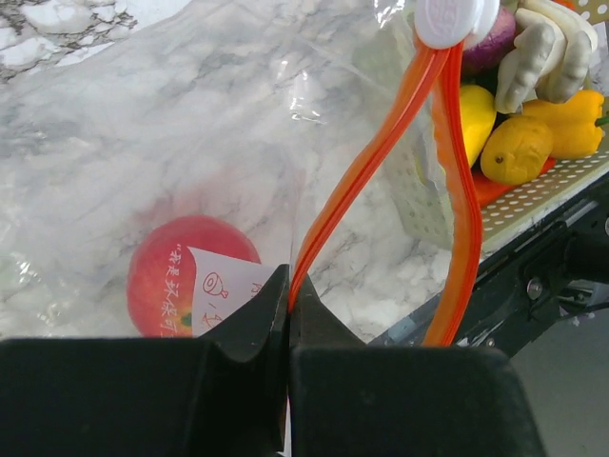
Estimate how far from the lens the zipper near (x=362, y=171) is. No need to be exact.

92 millimeters

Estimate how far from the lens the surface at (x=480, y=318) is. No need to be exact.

466 millimeters

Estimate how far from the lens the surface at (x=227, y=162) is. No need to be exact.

314 millimeters

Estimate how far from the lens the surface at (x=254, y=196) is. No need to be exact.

327 millimeters

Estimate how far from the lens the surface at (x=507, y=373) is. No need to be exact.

33 millimeters

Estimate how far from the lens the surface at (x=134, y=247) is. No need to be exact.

292 millimeters

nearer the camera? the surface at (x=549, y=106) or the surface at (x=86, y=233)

the surface at (x=86, y=233)

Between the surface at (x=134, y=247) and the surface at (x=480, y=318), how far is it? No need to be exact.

406 millimeters

